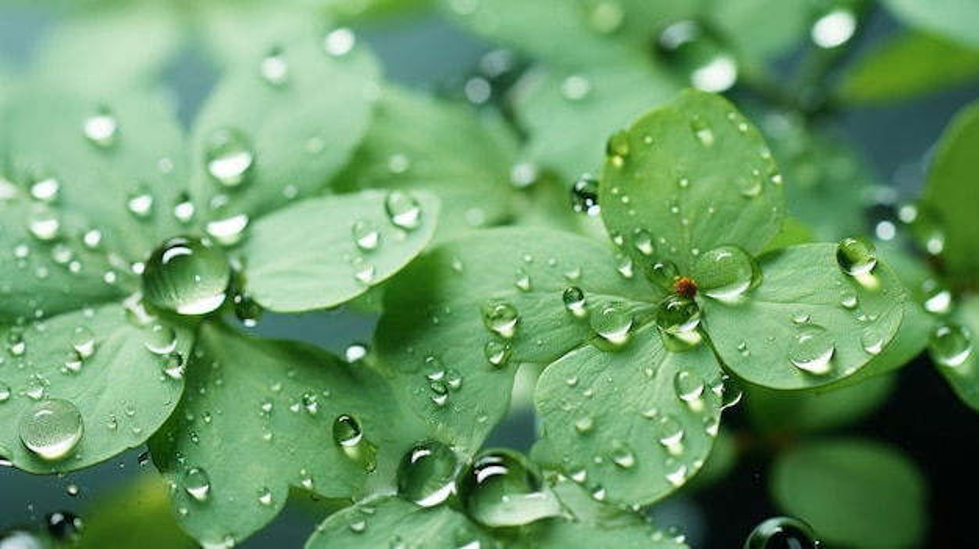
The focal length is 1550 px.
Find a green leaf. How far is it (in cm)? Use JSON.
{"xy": [504, 294], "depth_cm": 7.2}
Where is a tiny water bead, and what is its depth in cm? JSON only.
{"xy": [504, 490], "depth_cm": 6.8}
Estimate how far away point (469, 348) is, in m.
0.07
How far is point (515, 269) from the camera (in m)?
0.07
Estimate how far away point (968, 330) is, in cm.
7.4
